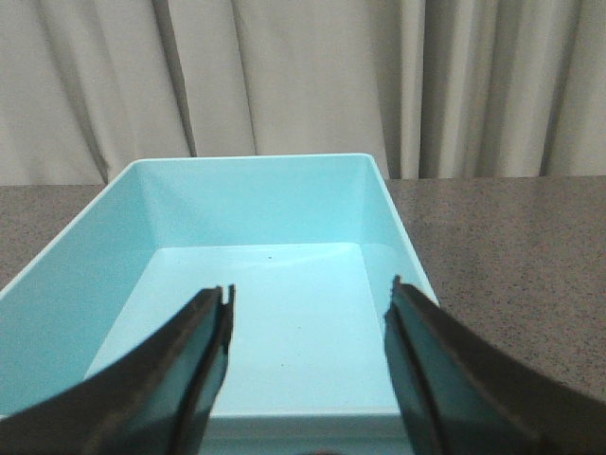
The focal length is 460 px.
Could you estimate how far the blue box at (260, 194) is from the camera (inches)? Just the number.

18.7

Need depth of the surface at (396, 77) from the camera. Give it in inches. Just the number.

24.8

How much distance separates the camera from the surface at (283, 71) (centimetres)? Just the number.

62.5

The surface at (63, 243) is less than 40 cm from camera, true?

yes

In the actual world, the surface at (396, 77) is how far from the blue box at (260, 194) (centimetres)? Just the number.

28.1

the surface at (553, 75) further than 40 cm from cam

yes

